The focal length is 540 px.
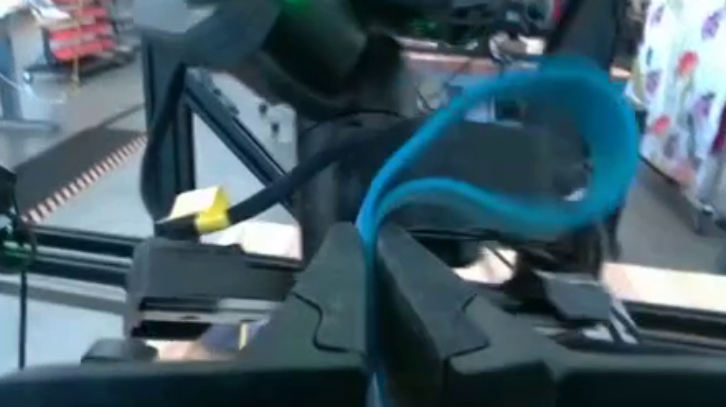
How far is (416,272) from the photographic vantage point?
0.084 metres

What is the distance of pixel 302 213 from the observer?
0.198 meters

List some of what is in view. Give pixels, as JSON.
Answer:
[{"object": "blue rubber band", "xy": [542, 111]}]

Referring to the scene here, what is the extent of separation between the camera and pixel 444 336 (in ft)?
0.219

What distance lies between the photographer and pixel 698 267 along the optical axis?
221.0 cm

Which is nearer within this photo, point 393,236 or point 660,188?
point 393,236

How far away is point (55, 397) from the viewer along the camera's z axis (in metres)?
0.034

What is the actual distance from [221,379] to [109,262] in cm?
59.1

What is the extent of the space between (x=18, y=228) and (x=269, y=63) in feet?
1.711

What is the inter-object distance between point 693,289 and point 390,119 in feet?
1.851

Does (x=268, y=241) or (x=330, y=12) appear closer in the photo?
(x=330, y=12)

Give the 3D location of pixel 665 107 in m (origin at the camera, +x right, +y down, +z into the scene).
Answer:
(1.540, -0.494, 2.843)

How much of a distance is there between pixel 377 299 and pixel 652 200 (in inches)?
119.68

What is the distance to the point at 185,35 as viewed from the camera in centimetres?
16.9

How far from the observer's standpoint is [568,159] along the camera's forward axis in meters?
0.162

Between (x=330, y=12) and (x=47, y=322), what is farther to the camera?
(x=47, y=322)

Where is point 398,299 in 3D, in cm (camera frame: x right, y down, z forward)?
(0.5, 1.4, 7.9)

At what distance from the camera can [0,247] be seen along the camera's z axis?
0.555 metres
